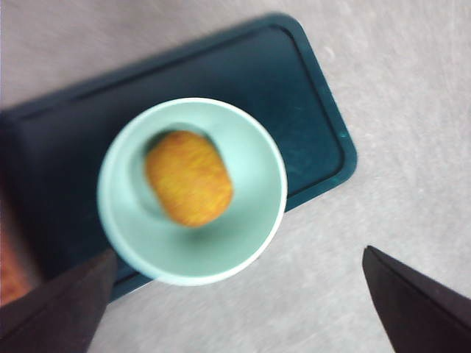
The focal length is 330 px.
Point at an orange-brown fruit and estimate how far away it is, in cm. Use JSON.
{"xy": [189, 188], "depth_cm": 22.7}
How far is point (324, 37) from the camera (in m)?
0.314
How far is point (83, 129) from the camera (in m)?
0.263
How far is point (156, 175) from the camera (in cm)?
22.7
